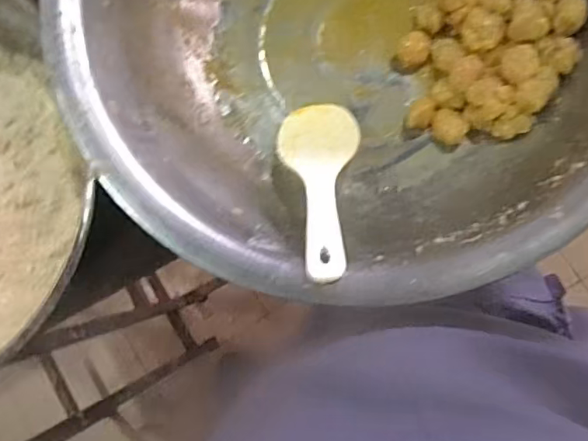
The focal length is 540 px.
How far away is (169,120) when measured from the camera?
16.82 inches

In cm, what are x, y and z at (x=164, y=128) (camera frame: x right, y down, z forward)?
(-9.9, -7.1, 41.5)

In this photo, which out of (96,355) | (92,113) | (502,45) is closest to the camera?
(92,113)

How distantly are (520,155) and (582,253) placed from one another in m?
0.799

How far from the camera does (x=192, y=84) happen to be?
45.7 cm

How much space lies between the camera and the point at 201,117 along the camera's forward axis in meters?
0.450

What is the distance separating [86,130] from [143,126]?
43mm

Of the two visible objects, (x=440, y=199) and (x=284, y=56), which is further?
(x=284, y=56)

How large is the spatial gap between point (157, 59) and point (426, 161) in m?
0.234

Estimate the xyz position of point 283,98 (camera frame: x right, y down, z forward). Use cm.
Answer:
(-0.9, -10.6, 46.0)

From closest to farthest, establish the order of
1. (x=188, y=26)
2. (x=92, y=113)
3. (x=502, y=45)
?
(x=92, y=113)
(x=502, y=45)
(x=188, y=26)

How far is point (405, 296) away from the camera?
0.311 m

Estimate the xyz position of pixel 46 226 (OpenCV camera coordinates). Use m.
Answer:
(-0.183, 0.004, 0.411)

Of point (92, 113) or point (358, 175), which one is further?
point (358, 175)

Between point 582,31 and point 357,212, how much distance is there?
0.218m

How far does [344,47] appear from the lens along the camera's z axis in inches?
17.79

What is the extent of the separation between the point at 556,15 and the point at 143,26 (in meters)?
0.317

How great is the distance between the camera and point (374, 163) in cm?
44.5

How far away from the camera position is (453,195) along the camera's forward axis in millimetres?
415

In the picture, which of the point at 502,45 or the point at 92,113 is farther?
the point at 502,45

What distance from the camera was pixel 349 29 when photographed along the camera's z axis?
0.452 m

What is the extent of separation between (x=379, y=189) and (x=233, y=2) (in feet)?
0.687

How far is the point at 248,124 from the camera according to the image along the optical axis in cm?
45.8
